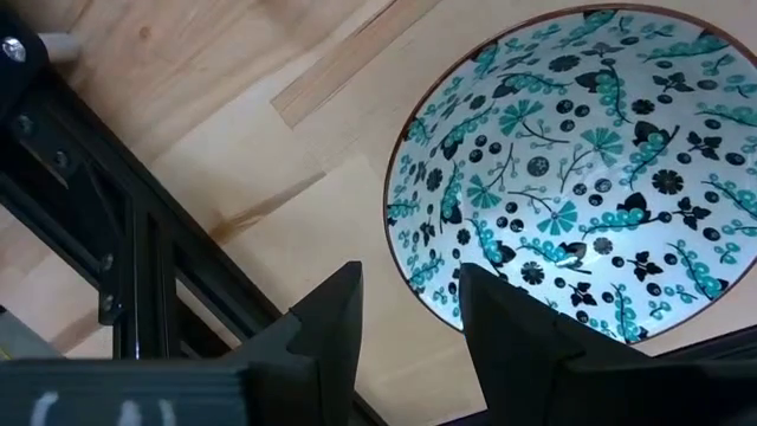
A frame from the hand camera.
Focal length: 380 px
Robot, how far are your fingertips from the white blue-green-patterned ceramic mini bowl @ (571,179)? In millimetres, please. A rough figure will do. approximately 100 millimetres
